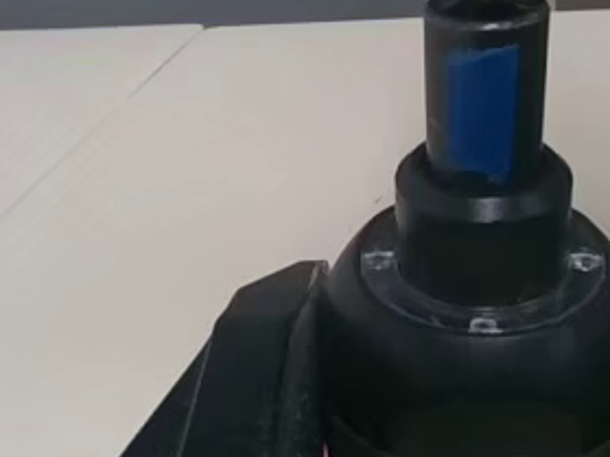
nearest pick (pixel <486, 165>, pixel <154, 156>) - Pixel <486, 165>.
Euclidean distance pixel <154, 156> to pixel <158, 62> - 0.136 meters.
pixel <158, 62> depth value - 0.578 meters.
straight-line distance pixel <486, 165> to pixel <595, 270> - 0.016 meters.
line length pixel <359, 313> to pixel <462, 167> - 0.017 meters.
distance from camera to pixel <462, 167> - 0.074 meters.
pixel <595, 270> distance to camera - 0.078 meters.
